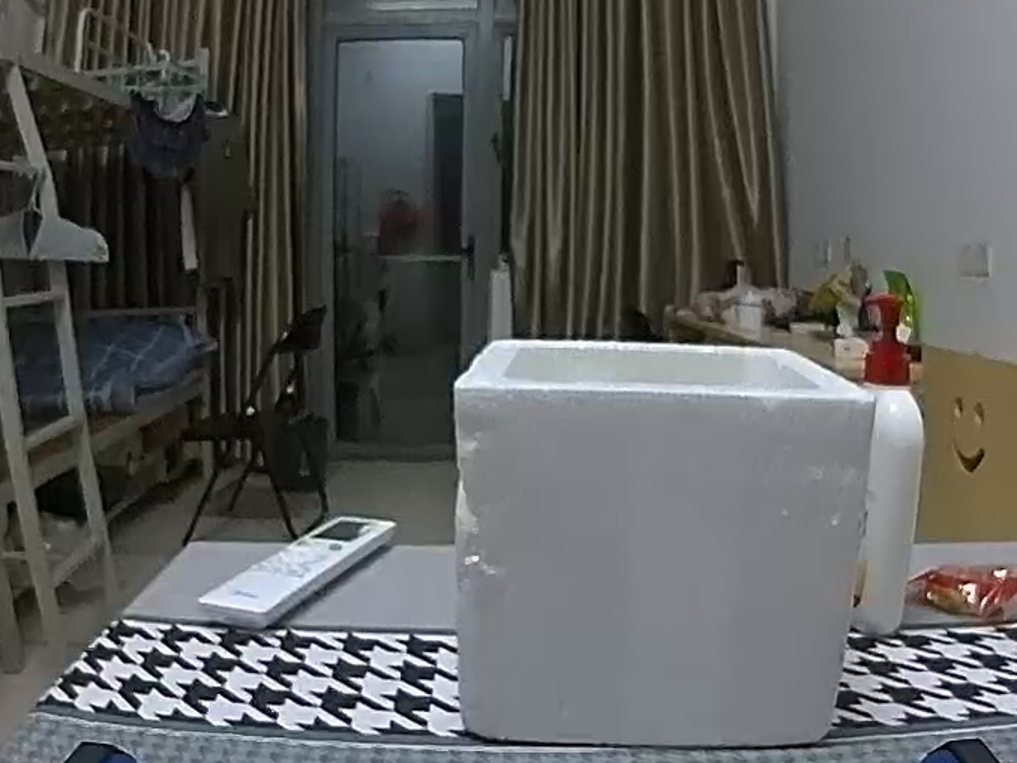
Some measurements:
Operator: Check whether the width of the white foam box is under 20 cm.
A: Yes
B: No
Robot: A
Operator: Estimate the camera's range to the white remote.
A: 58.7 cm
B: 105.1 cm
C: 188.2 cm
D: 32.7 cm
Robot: A
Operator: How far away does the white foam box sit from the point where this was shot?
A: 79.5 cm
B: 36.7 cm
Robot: B
